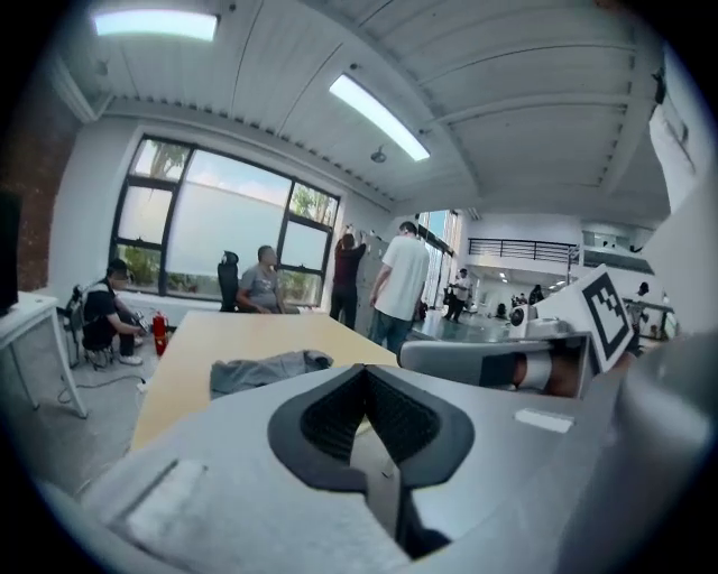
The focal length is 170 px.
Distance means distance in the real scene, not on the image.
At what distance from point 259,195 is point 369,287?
232.8 cm

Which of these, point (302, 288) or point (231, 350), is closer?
point (231, 350)

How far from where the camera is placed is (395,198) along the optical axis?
3.33m

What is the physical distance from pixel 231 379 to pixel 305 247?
2.68m

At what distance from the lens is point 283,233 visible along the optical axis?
2523 millimetres

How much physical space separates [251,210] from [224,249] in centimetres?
70.7

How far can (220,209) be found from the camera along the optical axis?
6.192 feet

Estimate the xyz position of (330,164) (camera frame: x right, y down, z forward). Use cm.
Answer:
(-50.8, -192.4, 240.1)

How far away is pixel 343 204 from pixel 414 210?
1386mm

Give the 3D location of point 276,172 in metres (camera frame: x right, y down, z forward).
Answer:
(-1.354, -1.759, 2.247)

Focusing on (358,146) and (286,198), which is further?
(286,198)

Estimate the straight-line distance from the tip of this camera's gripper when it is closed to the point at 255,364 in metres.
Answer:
0.52

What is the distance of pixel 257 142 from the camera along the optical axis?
1666 mm

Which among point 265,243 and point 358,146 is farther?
point 265,243

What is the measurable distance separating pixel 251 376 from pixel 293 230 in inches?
103.33

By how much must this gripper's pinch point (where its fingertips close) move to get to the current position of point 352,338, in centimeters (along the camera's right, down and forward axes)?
(-6.1, 28.3, 87.7)

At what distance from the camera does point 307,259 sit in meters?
2.90

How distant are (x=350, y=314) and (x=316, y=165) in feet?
7.59

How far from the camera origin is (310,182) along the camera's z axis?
257.9cm

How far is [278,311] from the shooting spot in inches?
74.24

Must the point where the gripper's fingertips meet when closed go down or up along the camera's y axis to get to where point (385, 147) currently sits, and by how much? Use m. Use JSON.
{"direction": "up", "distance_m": 1.840}

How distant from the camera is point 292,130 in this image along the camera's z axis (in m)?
1.69

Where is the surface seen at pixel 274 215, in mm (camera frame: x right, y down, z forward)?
(-1380, -1055, 2402)

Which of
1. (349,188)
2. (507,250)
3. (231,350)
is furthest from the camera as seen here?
(507,250)

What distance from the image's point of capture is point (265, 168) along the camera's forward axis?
6.983 feet

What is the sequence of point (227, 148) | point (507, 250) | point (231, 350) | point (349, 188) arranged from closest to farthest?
point (231, 350), point (227, 148), point (349, 188), point (507, 250)

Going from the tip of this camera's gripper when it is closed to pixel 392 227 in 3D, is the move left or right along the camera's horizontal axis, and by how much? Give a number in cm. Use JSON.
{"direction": "right", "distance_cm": 67.9}
